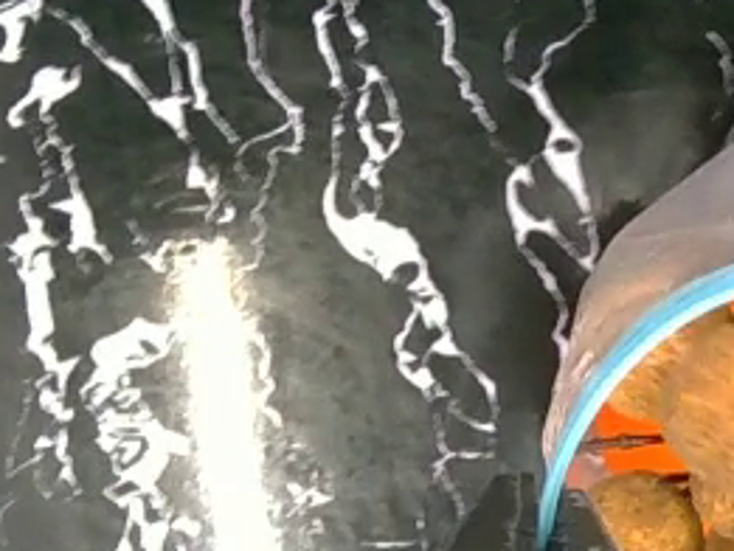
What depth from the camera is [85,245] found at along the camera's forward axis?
344 mm

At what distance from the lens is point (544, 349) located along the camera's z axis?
339mm

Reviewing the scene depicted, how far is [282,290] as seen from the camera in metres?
0.342

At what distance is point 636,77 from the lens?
33.2 centimetres

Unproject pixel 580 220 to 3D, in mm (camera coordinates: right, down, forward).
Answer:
(66, -17, 336)

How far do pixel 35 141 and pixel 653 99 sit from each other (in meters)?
0.183

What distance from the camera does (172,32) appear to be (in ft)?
1.111

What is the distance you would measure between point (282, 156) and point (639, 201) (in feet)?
0.357

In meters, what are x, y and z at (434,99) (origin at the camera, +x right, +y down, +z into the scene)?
(0.021, -0.052, 0.336)

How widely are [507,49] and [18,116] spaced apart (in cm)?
14.3

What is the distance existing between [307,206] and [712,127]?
0.414ft

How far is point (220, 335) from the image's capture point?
1.129ft

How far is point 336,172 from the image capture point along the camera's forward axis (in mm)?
339

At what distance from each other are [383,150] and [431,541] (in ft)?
0.403

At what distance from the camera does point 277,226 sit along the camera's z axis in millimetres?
341

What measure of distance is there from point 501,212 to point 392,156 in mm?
37

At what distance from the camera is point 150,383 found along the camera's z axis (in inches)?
13.62

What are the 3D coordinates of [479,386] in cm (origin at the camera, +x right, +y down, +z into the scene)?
(3.5, 3.5, 34.1)
